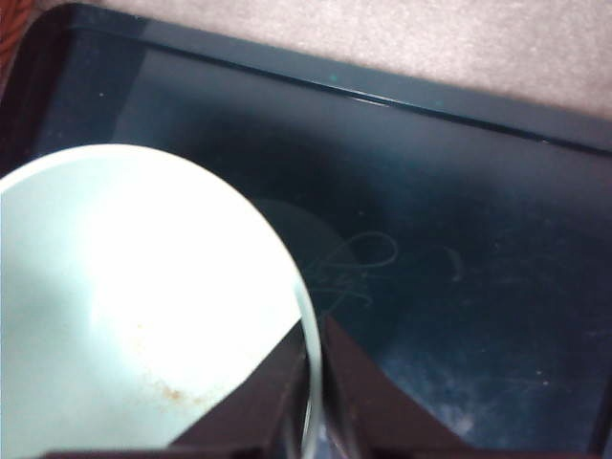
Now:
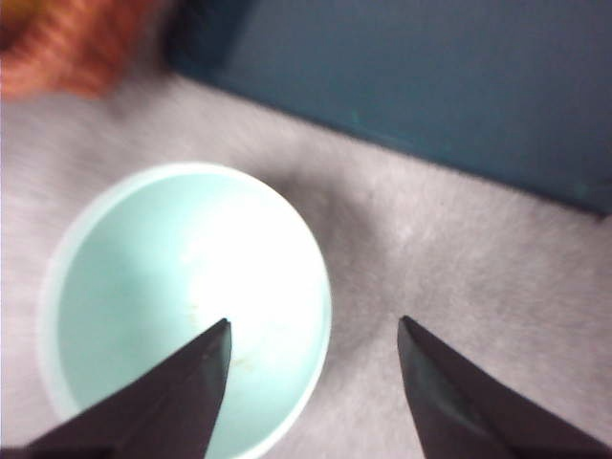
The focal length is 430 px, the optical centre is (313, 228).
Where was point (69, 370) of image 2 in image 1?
out of view
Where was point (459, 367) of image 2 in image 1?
on the gripper
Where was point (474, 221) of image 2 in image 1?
out of view
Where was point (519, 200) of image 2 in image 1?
out of view
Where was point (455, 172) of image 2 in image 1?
out of view
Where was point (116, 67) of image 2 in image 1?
out of view
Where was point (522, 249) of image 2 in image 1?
out of view
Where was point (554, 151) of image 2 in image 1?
out of view
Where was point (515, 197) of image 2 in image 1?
out of view
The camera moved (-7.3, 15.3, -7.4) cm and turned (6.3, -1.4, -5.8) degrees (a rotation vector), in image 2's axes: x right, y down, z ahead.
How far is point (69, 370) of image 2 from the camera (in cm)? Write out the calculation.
In image 1: out of view, so can't triangulate
Estimated depth: about 17.6 cm
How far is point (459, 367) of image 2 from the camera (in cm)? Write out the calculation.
In image 1: it moves with the camera, so can't triangulate
Estimated depth: about 9.0 cm
